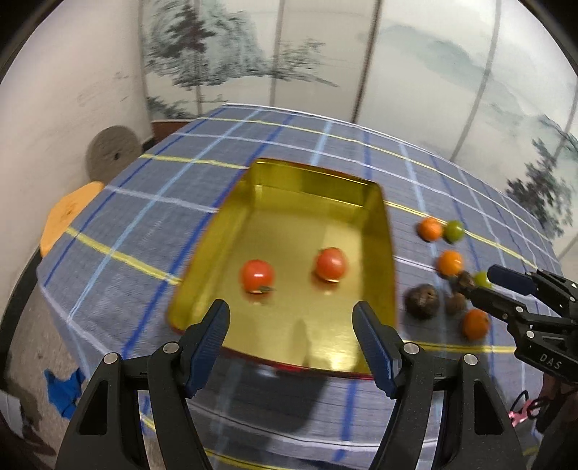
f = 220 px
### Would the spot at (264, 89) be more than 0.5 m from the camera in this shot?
Yes

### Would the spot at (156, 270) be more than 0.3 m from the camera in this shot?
No

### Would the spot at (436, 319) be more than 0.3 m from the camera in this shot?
No

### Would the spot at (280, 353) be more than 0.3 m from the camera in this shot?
No

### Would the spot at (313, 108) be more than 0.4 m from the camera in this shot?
Yes

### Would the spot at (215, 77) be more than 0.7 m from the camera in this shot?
Yes

